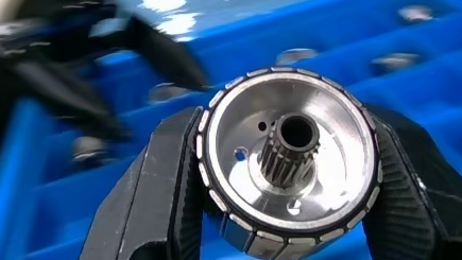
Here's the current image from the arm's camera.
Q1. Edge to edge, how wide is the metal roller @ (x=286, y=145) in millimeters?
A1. 32

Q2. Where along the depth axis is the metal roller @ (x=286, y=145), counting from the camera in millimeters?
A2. 71

